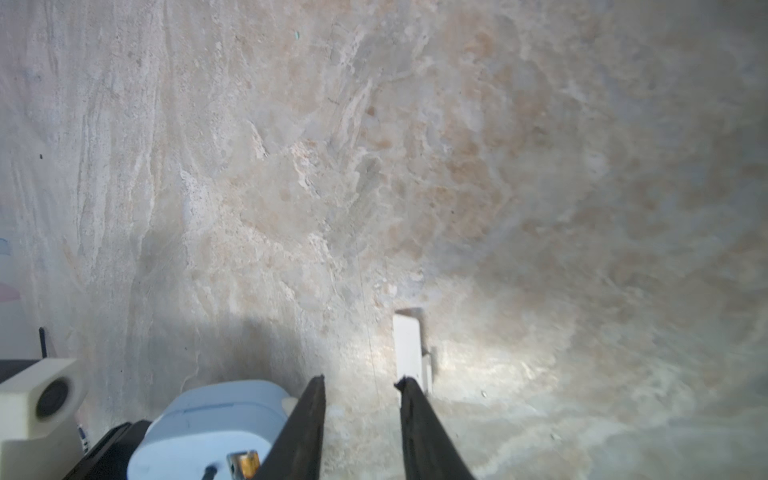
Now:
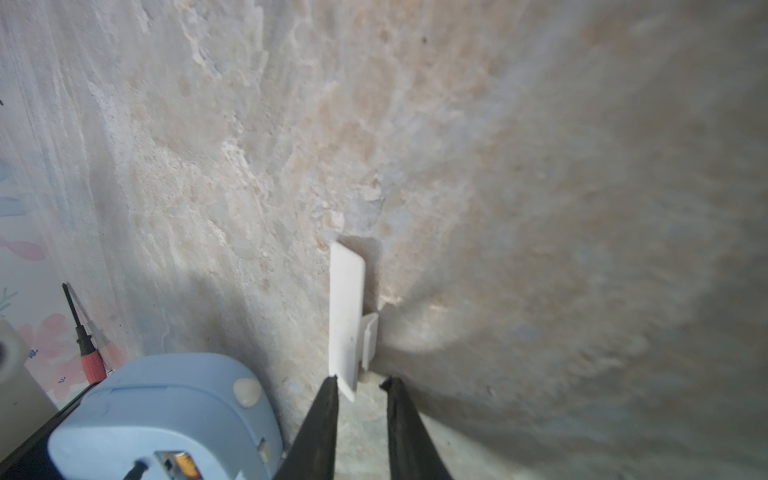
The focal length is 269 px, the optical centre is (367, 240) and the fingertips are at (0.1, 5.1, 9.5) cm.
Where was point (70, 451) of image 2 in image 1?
[149, 464]
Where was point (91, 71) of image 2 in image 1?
[189, 164]
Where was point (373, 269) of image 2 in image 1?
[422, 325]
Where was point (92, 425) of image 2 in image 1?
[177, 436]
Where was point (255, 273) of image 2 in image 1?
[316, 321]
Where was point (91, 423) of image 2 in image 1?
[175, 435]
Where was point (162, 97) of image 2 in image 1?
[261, 196]
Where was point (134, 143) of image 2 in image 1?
[217, 219]
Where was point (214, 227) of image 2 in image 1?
[284, 286]
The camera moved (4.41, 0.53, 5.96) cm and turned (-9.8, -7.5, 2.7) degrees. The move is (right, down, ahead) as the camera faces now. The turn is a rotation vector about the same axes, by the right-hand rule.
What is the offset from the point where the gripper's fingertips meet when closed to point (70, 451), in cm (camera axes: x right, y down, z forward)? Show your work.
Match in image 1: (149, 464)
Lens distortion: small
Corrected for the turn = (149, 464) rotated by (9.8, 7.5, -2.7) degrees = (229, 389)
Parallax in x = 229 − 70 = 159 px
Pixels from centre = 229 − 367 = -138 px
Depth = (focal length × move right − pixels from centre × move ahead) / parallax = (269 × 4.41 − (-138) × 5.96) / 159 = (1186.29 − (-822.48)) / 159 = 2008.77 / 159 = 12.6 cm
Right of the camera ≈ -14.0 cm
Down from the camera ≈ 9.3 cm
Offset = (right, down, depth) − fingertips = (-14.0, 9.3, 12.6) − (0.1, 5.1, 9.5) = (-14.1, 4.2, 3.1) cm
Would closing now pinch that exact spot? no
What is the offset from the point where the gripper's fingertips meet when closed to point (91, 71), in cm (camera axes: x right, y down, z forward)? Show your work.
Match in image 1: (189, 164)
Lens distortion: small
Corrected for the turn = (189, 164) rotated by (9.8, 7.5, -2.7) degrees = (223, 127)
Parallax in x = 223 − 91 = 132 px
Pixels from centre = 223 − 367 = -144 px
Depth = (focal length × move right − pixels from centre × move ahead) / parallax = (269 × 4.41 − (-144) × 5.96) / 132 = (1186.29 − (-858.24)) / 132 = 2044.53 / 132 = 15.5 cm
Right of the camera ≈ -16.0 cm
Down from the camera ≈ -9.2 cm
Offset = (right, down, depth) − fingertips = (-16.0, -9.2, 15.5) − (0.1, 5.1, 9.5) = (-16.1, -14.3, 6.0) cm
Would closing now pinch that exact spot? no
